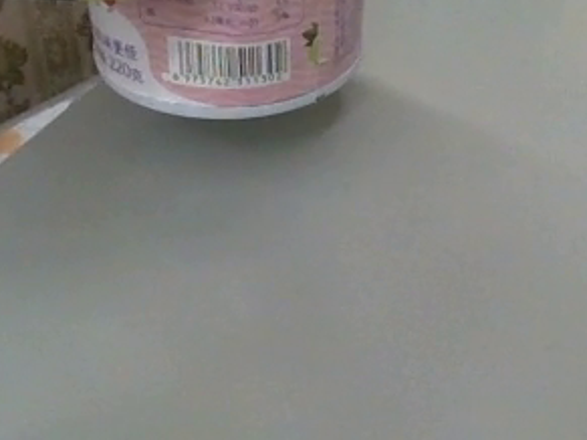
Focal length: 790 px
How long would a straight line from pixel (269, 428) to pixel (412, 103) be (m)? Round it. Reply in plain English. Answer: From pixel (269, 428) to pixel (412, 103) it is 0.12 m.
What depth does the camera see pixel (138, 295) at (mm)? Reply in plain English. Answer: Pixel (138, 295) has a depth from the camera of 181 mm.
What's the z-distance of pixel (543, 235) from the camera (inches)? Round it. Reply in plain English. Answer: In this image, the depth of pixel (543, 235) is roughly 8 in.
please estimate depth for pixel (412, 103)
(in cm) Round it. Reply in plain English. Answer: From the lens, pixel (412, 103) is about 24 cm away.
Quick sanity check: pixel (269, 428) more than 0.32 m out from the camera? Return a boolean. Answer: False
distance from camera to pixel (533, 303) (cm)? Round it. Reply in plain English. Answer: The range from the camera to pixel (533, 303) is 18 cm.
